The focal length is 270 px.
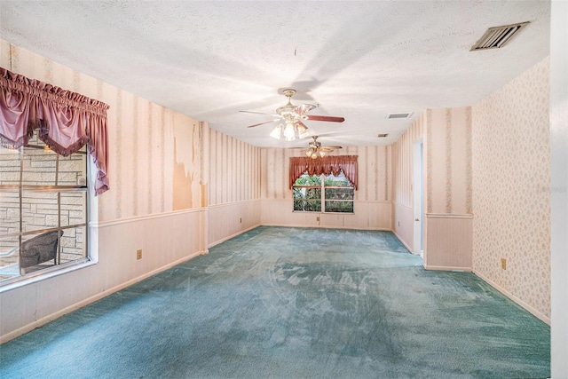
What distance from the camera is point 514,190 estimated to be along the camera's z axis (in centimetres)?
292

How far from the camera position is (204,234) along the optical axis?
4859 millimetres

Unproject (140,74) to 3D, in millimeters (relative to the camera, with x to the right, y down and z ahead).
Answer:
(-1505, -1211, 2799)

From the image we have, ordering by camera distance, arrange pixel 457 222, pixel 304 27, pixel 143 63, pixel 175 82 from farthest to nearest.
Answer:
pixel 457 222, pixel 175 82, pixel 143 63, pixel 304 27

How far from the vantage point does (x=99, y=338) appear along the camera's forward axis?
217 cm

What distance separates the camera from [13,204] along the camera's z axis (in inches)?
90.7

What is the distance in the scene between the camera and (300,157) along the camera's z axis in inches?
323

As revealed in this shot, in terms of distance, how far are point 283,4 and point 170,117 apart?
9.63 feet

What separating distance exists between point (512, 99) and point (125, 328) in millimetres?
4531

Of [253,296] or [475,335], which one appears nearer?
[475,335]

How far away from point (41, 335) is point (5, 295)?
43 centimetres

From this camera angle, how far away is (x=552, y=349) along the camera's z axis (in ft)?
2.91

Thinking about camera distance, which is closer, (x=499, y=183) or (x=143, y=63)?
(x=143, y=63)

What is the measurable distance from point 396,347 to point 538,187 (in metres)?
2.07

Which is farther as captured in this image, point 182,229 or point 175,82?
point 182,229

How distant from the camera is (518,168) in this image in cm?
285

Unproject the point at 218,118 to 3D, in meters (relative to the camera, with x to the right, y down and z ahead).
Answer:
(-1.13, -1.23, 4.62)

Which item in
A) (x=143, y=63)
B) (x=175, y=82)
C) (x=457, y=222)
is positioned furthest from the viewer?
(x=457, y=222)

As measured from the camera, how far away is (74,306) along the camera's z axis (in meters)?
2.68

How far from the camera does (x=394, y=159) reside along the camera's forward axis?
7.09m

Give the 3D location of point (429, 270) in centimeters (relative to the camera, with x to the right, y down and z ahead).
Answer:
(217, 120, 396)

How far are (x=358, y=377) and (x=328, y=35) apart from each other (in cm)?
246

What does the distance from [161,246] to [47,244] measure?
1.41 metres
